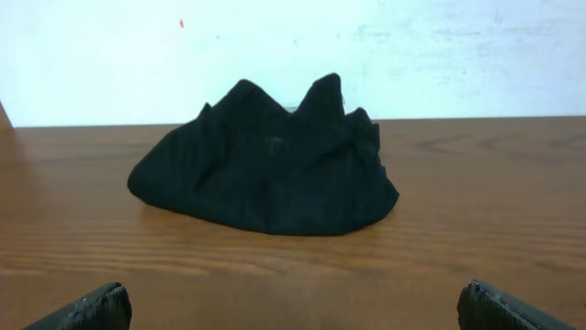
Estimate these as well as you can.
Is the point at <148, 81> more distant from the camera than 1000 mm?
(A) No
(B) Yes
A
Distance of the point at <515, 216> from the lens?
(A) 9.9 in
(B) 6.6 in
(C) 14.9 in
C
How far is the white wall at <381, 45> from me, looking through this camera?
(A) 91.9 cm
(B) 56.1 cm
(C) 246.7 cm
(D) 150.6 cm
B
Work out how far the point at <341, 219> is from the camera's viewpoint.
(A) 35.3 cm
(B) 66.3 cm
A
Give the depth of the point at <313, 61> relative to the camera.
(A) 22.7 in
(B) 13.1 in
A
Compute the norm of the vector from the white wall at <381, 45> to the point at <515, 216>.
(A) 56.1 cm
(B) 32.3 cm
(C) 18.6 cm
B
